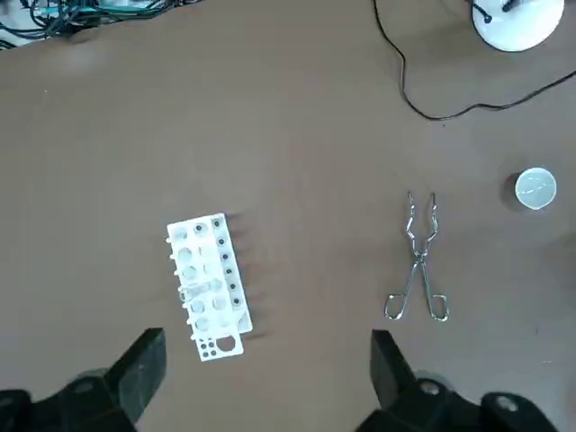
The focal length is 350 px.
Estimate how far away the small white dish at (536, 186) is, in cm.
56.7
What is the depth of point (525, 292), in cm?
61.0
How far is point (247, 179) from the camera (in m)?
0.620
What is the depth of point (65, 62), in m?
0.621
